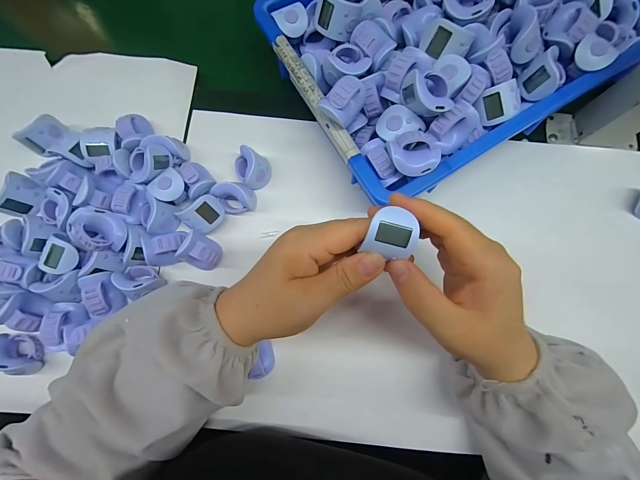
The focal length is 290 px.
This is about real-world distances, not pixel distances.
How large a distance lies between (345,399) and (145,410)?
16.2 centimetres

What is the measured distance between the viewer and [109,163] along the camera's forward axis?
0.901 feet

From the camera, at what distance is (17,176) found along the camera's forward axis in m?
0.280

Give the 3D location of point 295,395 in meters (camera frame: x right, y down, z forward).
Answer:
(-0.023, 0.144, 0.273)

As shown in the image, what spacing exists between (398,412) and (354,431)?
4.4cm

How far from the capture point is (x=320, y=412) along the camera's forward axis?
270 millimetres

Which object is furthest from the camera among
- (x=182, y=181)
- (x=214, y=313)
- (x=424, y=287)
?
(x=182, y=181)

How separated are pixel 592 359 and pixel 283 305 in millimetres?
216

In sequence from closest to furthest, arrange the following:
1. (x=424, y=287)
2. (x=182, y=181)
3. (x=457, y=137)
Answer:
1. (x=424, y=287)
2. (x=457, y=137)
3. (x=182, y=181)

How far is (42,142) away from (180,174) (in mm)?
150

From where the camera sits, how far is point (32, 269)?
0.264 metres

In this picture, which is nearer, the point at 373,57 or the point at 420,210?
the point at 420,210

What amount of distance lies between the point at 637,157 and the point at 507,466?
1.116ft

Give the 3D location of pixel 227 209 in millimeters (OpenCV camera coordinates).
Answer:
(-91, -29, 287)

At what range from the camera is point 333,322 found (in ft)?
0.923

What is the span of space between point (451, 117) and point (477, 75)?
5.0 cm

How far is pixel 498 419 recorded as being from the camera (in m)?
0.201

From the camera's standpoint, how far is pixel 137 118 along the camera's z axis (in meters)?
0.302

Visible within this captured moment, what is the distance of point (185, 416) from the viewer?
195mm

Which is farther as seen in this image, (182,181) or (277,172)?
(277,172)

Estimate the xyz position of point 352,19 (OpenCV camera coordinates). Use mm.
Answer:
(30, -200, 268)

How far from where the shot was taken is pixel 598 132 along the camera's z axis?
0.991ft

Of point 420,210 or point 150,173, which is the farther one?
point 150,173
